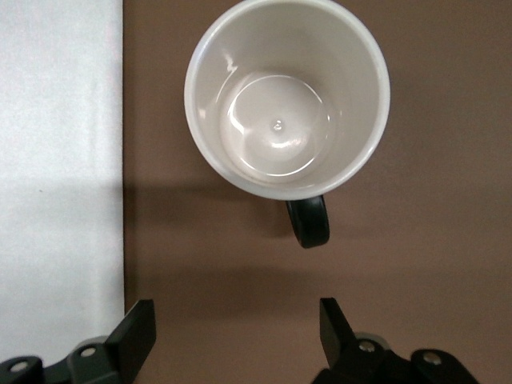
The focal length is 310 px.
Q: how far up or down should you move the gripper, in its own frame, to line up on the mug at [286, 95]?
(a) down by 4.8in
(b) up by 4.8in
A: (b)
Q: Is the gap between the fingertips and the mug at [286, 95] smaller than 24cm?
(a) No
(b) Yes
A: (b)
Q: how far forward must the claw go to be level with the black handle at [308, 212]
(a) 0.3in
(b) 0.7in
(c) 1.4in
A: (b)
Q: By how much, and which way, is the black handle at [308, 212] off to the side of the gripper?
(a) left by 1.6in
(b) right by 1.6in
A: (b)
